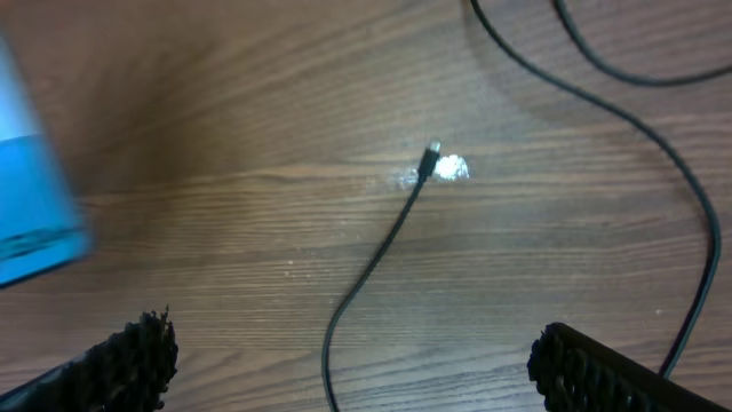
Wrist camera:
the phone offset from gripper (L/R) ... left 13 centimeters
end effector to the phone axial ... 6 centimeters
